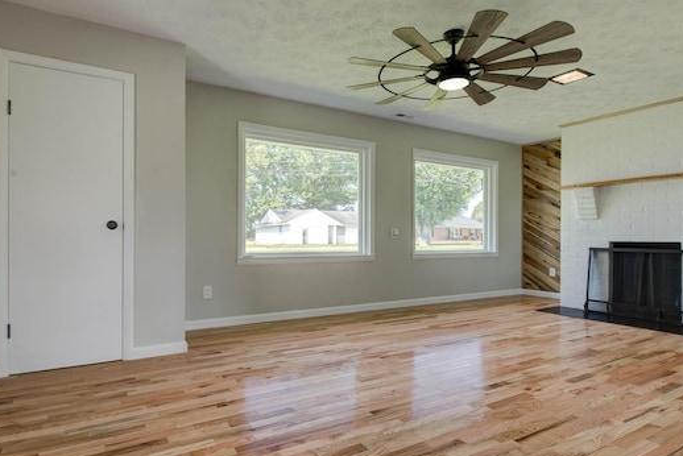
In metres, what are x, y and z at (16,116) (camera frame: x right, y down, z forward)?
(-2.21, -0.75, 2.79)

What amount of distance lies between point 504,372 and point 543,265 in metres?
4.39

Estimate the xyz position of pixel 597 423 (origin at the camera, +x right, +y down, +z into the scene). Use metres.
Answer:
(1.31, 1.00, 2.15)

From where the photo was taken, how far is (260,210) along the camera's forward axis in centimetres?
466

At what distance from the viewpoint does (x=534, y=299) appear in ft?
21.0

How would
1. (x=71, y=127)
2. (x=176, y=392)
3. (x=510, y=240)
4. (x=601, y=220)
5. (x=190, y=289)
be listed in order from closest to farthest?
(x=176, y=392) < (x=71, y=127) < (x=190, y=289) < (x=601, y=220) < (x=510, y=240)

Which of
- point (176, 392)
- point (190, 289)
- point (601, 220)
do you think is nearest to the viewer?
point (176, 392)

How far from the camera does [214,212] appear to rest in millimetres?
4328

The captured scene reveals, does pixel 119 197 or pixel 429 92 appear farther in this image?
pixel 429 92

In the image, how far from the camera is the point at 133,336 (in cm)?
314

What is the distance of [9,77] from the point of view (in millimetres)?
2783

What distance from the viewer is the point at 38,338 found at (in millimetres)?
2823

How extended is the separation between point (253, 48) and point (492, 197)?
15.2 ft

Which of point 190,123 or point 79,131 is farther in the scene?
point 190,123

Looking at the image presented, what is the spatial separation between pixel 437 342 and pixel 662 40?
9.76ft

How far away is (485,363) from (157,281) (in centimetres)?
261

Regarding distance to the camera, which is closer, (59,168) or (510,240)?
(59,168)

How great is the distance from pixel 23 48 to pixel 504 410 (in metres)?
3.84

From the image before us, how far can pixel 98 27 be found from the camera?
3.08m

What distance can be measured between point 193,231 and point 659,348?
173 inches

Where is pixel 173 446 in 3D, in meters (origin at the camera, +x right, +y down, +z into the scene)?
(-0.77, 0.99, 1.85)

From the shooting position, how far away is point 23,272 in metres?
2.79

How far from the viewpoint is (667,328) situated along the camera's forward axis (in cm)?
440
